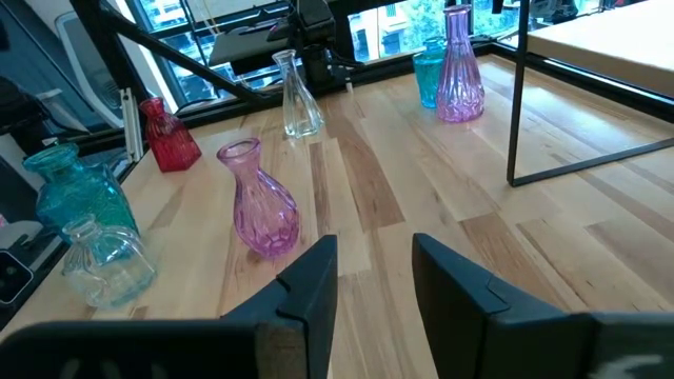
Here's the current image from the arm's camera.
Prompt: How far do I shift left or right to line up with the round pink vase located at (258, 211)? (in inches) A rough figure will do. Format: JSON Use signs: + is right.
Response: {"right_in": -3}

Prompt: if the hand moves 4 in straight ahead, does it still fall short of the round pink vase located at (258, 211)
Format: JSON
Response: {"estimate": true}

